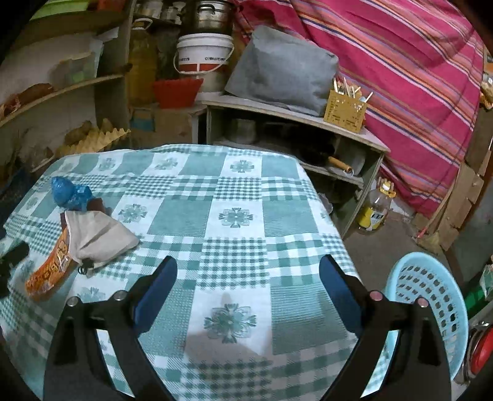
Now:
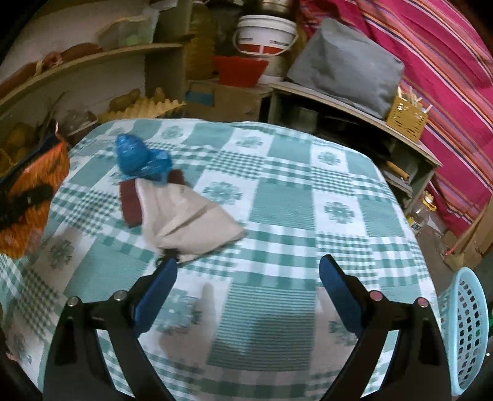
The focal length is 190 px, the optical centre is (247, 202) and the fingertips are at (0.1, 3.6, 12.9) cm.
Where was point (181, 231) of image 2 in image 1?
[91, 245]
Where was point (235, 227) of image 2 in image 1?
[129, 238]
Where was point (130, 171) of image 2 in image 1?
[61, 204]
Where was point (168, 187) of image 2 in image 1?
[86, 213]
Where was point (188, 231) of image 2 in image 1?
[96, 244]
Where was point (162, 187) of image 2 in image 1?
[82, 214]
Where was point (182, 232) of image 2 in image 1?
[92, 245]
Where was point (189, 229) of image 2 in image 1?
[97, 243]
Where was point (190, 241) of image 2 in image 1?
[97, 251]
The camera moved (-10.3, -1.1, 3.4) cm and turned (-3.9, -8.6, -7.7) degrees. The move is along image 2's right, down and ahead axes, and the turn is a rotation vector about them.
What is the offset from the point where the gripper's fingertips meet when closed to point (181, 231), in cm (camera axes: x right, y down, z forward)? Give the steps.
Match in image 1: (91, 245)
Lens distortion: too large to triangulate
Estimated depth ~ 15.9 cm
Right of the camera ~ -5.8 cm
Down from the camera ~ 2.6 cm
From the fingertips = (right, down, depth) - fingertips = (-5.8, 2.6, 15.9) - (0.1, 3.6, 12.9) = (-5.9, -1.0, 3.0) cm
Would closing now pinch that exact spot? no
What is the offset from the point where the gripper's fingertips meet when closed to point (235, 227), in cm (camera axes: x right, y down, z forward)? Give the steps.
Match in image 1: (129, 238)
Lens distortion: too large to triangulate
Estimated depth ~ 18.3 cm
Right of the camera = (x - centre x) * depth / focal length = (235 - 247) * 18.3 / 190 = -1.2 cm
Down from the camera = (y - centre y) * depth / focal length = (227 - 202) * 18.3 / 190 = 2.4 cm
From the fingertips = (right, down, depth) - fingertips = (-1.2, 2.4, 18.3) - (0.1, 3.6, 12.9) = (-1.3, -1.2, 5.4) cm
Would closing now pinch that exact spot? no
